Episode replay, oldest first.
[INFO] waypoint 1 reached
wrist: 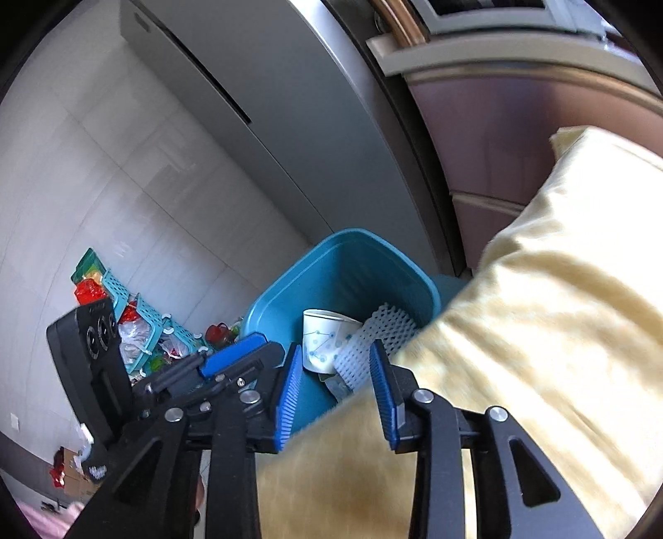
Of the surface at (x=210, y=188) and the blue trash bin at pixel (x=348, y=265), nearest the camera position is the blue trash bin at pixel (x=348, y=265).
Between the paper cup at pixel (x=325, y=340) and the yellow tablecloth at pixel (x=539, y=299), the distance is 26.2 centimetres.
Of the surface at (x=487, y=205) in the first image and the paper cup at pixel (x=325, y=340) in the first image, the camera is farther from the surface at (x=487, y=205) in the first image.
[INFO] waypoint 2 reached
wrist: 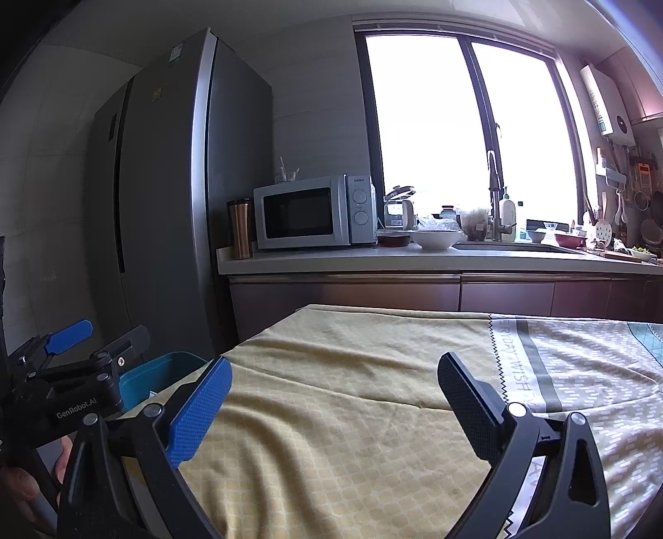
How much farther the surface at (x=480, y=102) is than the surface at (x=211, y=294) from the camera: 20.6 centimetres.
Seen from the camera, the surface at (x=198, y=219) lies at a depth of 69.1 centimetres.
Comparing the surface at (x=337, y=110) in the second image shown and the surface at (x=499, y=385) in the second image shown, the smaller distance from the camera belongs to the surface at (x=499, y=385) in the second image shown.
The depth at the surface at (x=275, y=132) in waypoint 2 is 115.2 centimetres.
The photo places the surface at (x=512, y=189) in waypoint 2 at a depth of 107.5 centimetres.
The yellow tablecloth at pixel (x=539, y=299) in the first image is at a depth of 9.7 centimetres.
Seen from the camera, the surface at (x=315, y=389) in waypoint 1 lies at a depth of 30.7 centimetres.
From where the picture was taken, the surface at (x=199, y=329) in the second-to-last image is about 131.2 centimetres away.
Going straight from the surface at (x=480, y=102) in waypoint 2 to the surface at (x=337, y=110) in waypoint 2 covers 83.4 centimetres.
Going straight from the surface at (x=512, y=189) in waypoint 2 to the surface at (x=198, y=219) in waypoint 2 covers 149.7 centimetres.
